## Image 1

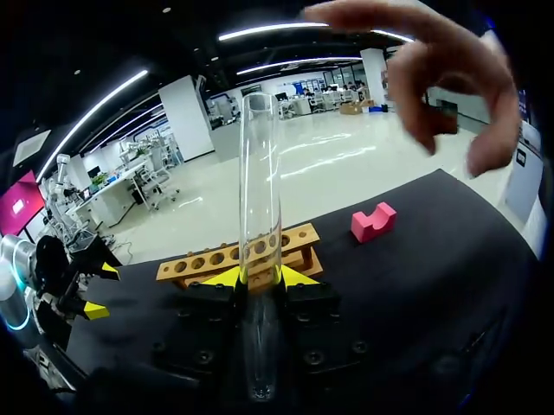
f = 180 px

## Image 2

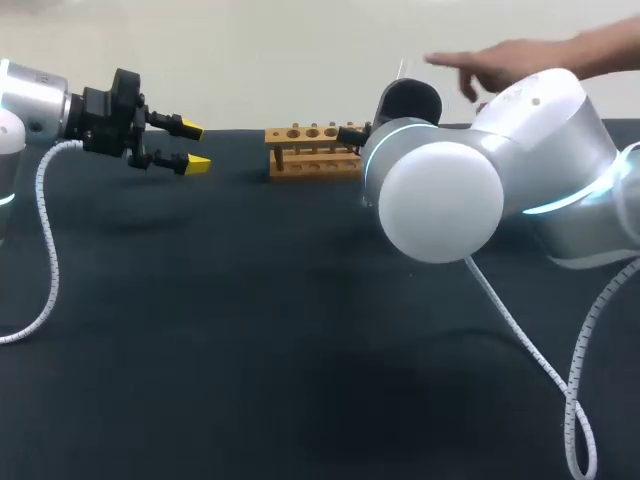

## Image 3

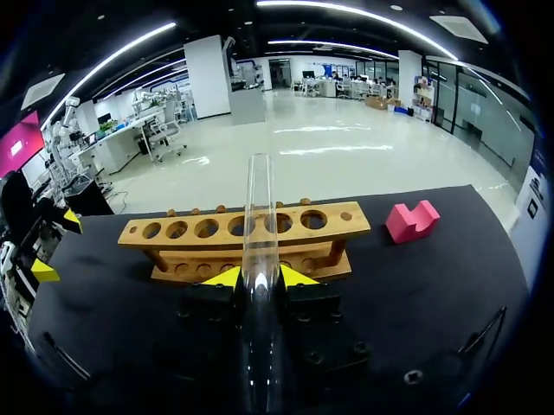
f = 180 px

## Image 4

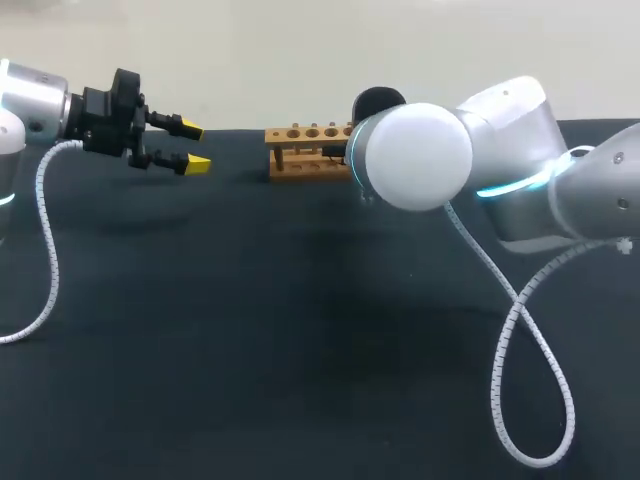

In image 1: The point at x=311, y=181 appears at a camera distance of 2.2 m.
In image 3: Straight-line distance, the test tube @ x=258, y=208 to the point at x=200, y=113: 5.1 m.
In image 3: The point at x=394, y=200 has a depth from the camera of 0.3 m.
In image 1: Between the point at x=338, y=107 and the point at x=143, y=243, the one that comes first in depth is the point at x=143, y=243.
